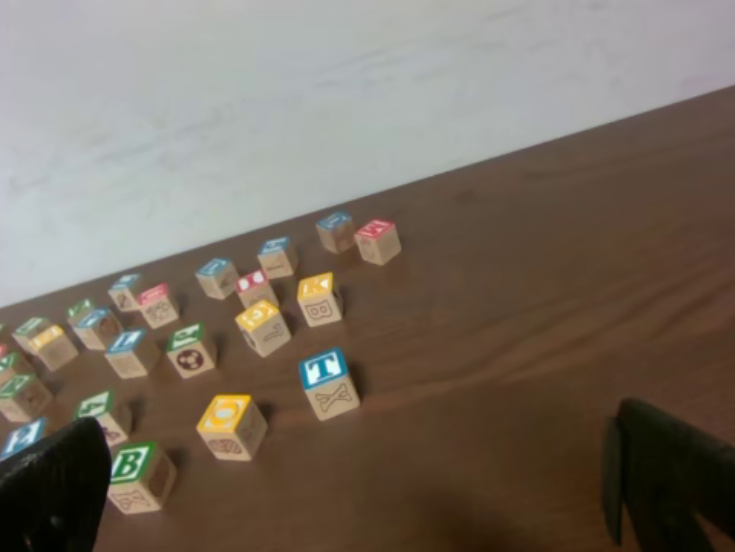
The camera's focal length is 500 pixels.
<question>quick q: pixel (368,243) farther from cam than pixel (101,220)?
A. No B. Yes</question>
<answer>A</answer>
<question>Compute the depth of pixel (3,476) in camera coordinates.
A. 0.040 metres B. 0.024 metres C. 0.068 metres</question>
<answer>C</answer>
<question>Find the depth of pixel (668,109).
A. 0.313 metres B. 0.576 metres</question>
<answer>B</answer>
